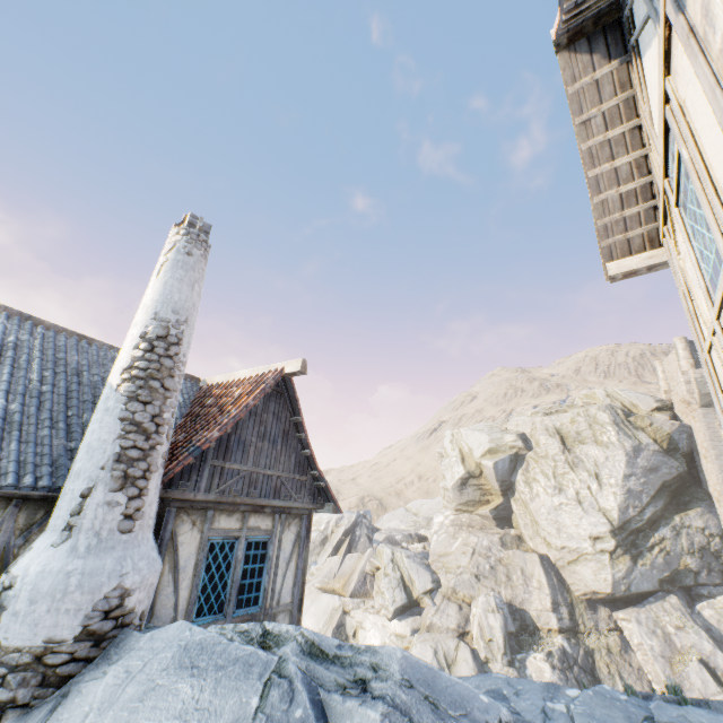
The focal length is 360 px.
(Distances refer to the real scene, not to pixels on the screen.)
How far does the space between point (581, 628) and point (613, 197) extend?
95.5 ft

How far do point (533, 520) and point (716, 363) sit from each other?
100 ft

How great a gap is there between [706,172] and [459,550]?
32.6 m

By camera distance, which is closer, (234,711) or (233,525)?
(234,711)

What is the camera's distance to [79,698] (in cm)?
372

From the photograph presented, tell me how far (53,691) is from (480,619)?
2670cm

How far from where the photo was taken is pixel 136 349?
561 cm

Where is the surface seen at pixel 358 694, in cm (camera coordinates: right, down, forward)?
(-3, 351, 381)

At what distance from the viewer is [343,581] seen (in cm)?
2991

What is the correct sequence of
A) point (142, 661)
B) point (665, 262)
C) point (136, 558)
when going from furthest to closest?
point (665, 262) → point (136, 558) → point (142, 661)

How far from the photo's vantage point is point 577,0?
4082 millimetres

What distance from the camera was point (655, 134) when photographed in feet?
15.9

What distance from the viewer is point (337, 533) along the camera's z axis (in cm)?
3438

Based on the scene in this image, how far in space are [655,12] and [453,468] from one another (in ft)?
119

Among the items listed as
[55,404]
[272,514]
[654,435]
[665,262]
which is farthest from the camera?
[654,435]

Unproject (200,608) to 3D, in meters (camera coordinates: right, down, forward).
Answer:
(-2.75, 4.22, 6.18)

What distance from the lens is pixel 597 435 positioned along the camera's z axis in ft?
97.6

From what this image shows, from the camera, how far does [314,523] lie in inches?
1479

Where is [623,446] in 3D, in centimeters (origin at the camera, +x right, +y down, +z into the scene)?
(2017, 658, 2788)

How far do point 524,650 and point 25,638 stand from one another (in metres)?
27.9

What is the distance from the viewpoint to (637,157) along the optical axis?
5.47 metres

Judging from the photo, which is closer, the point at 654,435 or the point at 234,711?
the point at 234,711

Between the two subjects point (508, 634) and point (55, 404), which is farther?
point (508, 634)
